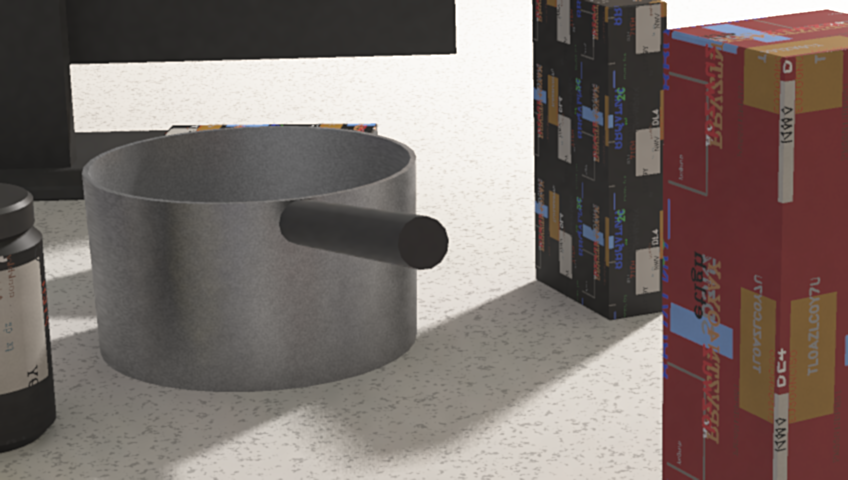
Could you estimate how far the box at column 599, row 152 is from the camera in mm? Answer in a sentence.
Seen from the camera, the box at column 599, row 152 lies at a depth of 1086 mm.
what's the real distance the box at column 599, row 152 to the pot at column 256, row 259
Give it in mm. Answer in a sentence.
The actual distance between the box at column 599, row 152 and the pot at column 256, row 259 is close to 204 mm.
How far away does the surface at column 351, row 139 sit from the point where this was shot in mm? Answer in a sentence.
Seen from the camera, the surface at column 351, row 139 lies at a depth of 1127 mm.
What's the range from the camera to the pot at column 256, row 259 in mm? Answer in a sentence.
Seen from the camera, the pot at column 256, row 259 lies at a depth of 990 mm.
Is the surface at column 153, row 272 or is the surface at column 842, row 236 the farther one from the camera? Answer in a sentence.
Of the pair the surface at column 153, row 272 and the surface at column 842, row 236, the one farther out is the surface at column 153, row 272.
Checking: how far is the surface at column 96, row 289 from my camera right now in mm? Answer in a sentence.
From where the picture was taken, the surface at column 96, row 289 is about 1051 mm away.
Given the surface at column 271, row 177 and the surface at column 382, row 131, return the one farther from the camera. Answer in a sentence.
Of the two, the surface at column 271, row 177 and the surface at column 382, row 131, the farther is the surface at column 382, row 131.
